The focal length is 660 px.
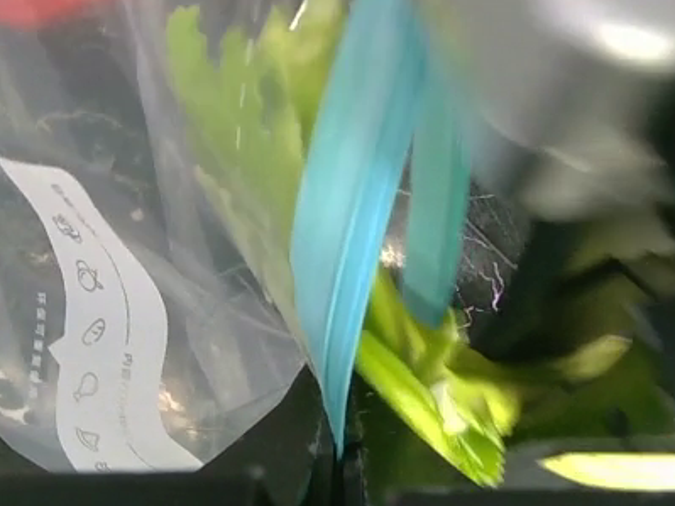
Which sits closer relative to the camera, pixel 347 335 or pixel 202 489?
pixel 202 489

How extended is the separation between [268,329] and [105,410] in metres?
0.09

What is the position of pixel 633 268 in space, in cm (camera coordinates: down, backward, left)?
(0.3, -14.2, -6.4)

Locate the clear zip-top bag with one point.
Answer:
(10, 124)

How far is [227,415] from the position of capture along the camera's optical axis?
33.3cm

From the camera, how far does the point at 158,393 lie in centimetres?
32.8

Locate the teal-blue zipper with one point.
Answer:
[357,158]

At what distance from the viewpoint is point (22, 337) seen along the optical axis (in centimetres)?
31.4

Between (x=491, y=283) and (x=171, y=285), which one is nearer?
(x=171, y=285)

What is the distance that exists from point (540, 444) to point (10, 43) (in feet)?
0.91

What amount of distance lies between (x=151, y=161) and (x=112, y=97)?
0.03m

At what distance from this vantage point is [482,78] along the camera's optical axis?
6.3cm

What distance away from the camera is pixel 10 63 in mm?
300

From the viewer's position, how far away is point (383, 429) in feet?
0.32

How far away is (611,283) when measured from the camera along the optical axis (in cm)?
14.7

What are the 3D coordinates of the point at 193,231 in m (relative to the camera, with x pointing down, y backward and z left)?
(-0.010, -0.320, 0.069)

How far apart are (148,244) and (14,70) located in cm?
9.7

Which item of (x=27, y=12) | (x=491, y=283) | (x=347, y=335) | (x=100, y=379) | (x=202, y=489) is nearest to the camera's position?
(x=202, y=489)

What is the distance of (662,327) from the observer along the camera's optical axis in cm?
9.6
